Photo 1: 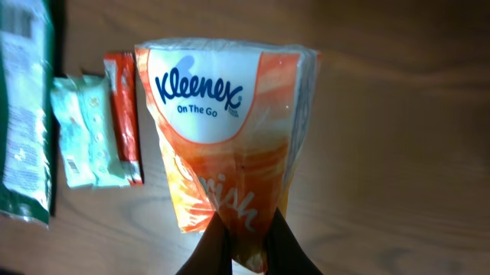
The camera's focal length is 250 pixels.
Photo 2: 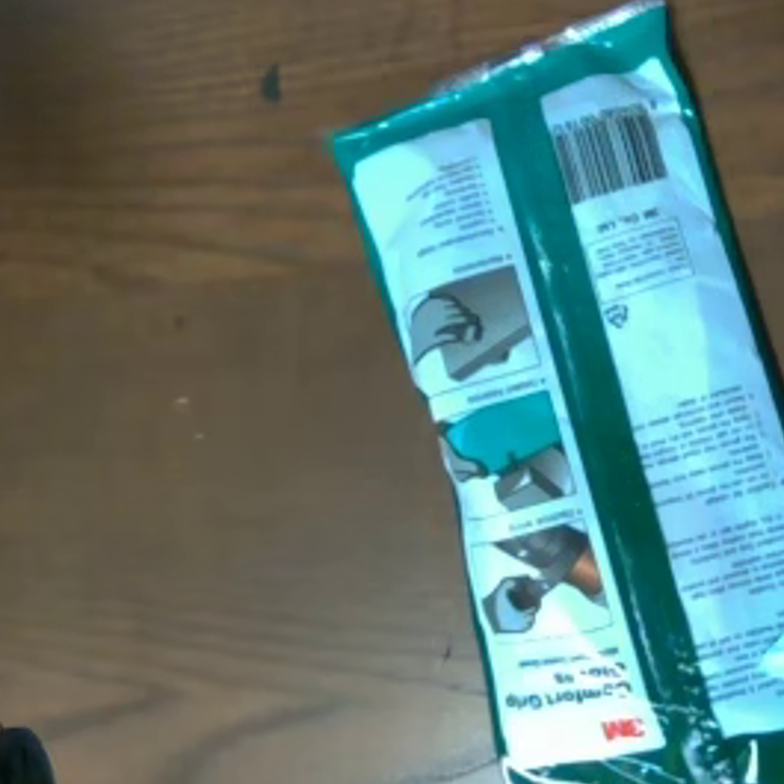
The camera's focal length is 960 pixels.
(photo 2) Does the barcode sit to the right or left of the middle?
right
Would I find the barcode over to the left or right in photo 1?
left
